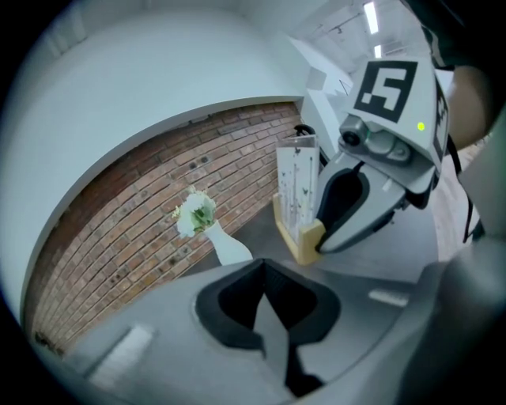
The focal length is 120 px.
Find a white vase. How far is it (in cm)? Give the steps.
Location: (231, 252)
Endpoints: (216, 253), (235, 238)
Span in pixels = √((235 − 216)² + (253 − 238)²) = 24 px
Actual span ≈ 7.7 cm
Depth = focal length × actual span ÷ span in pixels = 120 × 7.7 ÷ 24 = 38.5 cm
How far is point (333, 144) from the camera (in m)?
0.969
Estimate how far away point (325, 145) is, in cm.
103.0
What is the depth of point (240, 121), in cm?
71.0
